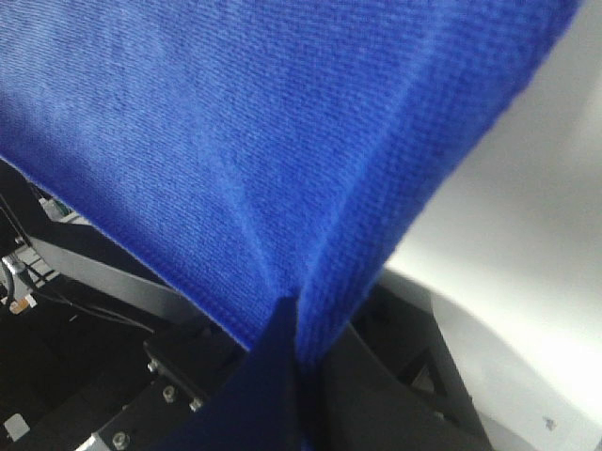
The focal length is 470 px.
Query: Give me the range from the camera to the point at column 582, row 320. (in cm) Format: JSON
Result: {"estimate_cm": 10.7}
Query: What's the camera's distance to the point at column 461, row 188 in cm? Format: JSON
Result: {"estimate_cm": 10.5}
Query: Let me know the depth of the point at column 580, row 198. (in cm) Format: JSON
Result: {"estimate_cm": 8.8}
Query: Depth to the point at column 400, row 397, please. (in cm) Format: JSON
Result: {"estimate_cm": 7.4}
Query: What's the distance to the point at column 507, row 256 from the camera position in cm? Format: JSON
Result: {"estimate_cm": 10.8}
Query: What's the distance from my viewpoint to the point at column 480, row 193 in cm? Format: JSON
Result: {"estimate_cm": 10.3}
